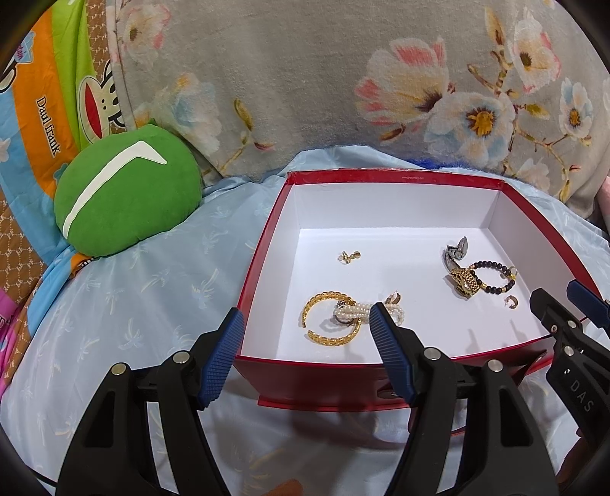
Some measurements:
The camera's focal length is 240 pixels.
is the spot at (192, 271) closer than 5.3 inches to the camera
no
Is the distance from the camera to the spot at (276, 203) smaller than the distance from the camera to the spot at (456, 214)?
yes
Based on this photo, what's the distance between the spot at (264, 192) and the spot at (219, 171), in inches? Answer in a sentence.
The direct distance between the spot at (264, 192) and the spot at (219, 171) works out to 6.5 inches.
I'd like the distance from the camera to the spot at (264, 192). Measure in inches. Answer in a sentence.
Along the camera's viewing axis, the spot at (264, 192) is 16.1 inches out.
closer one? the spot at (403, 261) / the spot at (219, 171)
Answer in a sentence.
Between the spot at (403, 261) and the spot at (219, 171), the one closer to the camera is the spot at (403, 261).
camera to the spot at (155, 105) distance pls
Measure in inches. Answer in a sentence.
The spot at (155, 105) is at a depth of 15.3 inches.
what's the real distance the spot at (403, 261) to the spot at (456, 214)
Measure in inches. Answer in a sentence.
A straight line from the spot at (403, 261) to the spot at (456, 214) would be 5.1 inches long.
